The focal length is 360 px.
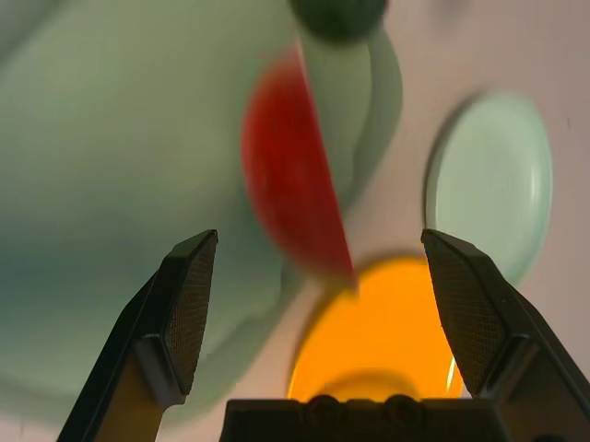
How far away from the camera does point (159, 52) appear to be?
190 millimetres

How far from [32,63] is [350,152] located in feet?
0.620

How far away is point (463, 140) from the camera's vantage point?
315 mm

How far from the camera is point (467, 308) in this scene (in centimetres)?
9.3

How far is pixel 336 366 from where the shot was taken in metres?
0.266

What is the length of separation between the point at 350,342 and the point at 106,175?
0.201 metres

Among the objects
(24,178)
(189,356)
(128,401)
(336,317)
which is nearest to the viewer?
(128,401)

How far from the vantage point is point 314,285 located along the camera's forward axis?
25.5 cm

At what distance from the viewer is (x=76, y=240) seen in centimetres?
18.0

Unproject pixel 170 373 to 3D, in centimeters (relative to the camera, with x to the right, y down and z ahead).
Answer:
(-2.9, 3.7, 8.8)

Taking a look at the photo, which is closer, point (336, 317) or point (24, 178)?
point (24, 178)

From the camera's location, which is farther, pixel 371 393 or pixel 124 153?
pixel 371 393

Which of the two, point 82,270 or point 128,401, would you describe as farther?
point 82,270

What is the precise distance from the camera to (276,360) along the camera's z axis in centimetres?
24.5

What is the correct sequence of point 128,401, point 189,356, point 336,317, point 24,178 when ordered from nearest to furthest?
point 128,401 → point 189,356 → point 24,178 → point 336,317

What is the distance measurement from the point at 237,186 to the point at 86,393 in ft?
0.525

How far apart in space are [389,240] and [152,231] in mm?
180

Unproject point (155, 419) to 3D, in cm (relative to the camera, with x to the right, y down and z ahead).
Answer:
(-3.3, 4.9, 8.8)

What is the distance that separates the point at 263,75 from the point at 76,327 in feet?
0.570

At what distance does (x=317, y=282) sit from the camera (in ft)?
0.842

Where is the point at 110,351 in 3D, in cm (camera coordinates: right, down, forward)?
(-3.8, 2.8, 7.6)

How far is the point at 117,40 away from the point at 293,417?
0.193 metres

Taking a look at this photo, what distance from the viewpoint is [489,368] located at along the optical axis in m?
0.081
